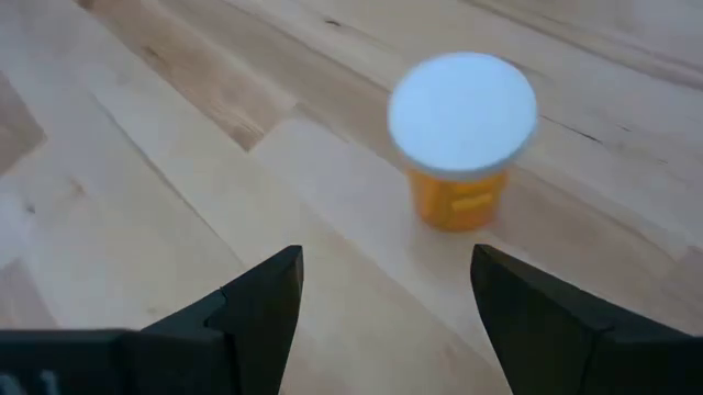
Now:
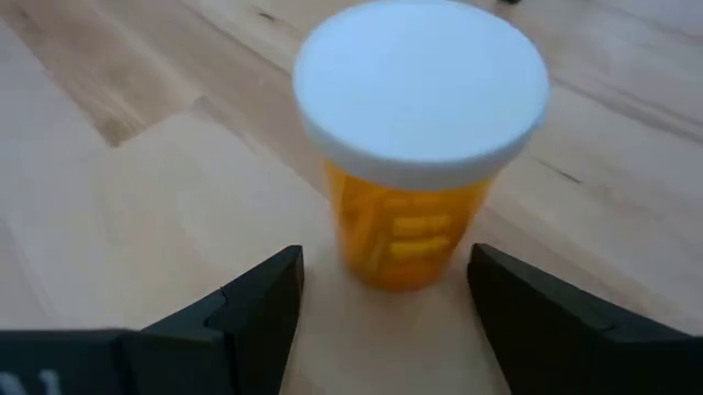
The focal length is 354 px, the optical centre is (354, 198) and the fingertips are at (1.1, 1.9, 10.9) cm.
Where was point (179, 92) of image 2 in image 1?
[280, 101]
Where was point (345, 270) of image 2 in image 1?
[420, 221]
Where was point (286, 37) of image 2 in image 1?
[353, 41]
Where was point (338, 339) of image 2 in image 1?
[421, 266]
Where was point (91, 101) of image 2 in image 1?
[221, 117]
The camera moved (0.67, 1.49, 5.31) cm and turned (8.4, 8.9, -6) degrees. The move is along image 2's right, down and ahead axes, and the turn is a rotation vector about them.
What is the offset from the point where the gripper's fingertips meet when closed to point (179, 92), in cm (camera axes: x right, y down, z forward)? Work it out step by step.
In image 1: (280, 101)
Lens distortion: small
Corrected for the turn = (280, 101) rotated by (-8.4, -8.9, 6) degrees = (232, 142)
Shift in x = 232 - 179 = 53 px
Pixels from centre = 232 - 354 = -122 px
Depth = (focal length * move right - pixels from centre * move ahead) / shift = (354 * 0.67 - (-122) * 5.31) / 53 = (237.18 - (-647.82)) / 53 = 885 / 53 = 16.7 cm
Right of the camera = (x - centre x) * depth / focal length = (179 - 354) * 16.7 / 354 = -8.3 cm
Down from the camera = (y - centre y) * depth / focal length = (92 - 198) * 16.7 / 354 = -5.0 cm
From the fingertips = (right, down, depth) - fingertips = (-8.3, -5.0, 16.7) - (1.1, 1.9, 10.9) = (-9.4, -6.9, 5.8) cm
Between the fingers? no
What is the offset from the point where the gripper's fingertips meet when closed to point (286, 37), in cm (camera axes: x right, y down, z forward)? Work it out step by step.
In image 1: (353, 41)
Lens distortion: small
Corrected for the turn = (353, 41) rotated by (-8.4, -8.9, 6) degrees = (312, 97)
Shift in y = 97 - 37 = 60 px
Pixels from centre = 97 - 198 = -101 px
Depth = (focal length * move down - pixels from centre * move ahead) / shift = (354 * 1.49 - (-101) * 5.31) / 60 = (527.46 - (-536.31)) / 60 = 1063.77 / 60 = 17.7 cm
Right of the camera = (x - centre x) * depth / focal length = (286 - 354) * 17.7 / 354 = -3.4 cm
Down from the camera = (y - centre y) * depth / focal length = (37 - 198) * 17.7 / 354 = -8.0 cm
From the fingertips = (right, down, depth) - fingertips = (-3.4, -8.0, 17.7) - (1.1, 1.9, 10.9) = (-4.5, -9.9, 6.8) cm
Between the fingers? no
